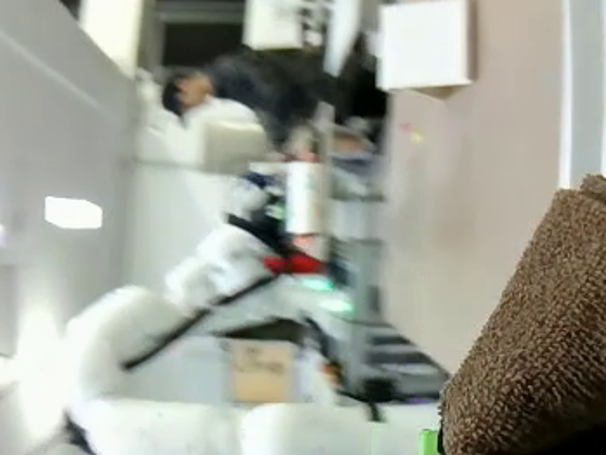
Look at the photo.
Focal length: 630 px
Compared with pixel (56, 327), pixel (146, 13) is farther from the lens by 1.86 m.
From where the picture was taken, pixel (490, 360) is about 0.12 m away.
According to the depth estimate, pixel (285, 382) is 3.30 m from the camera.
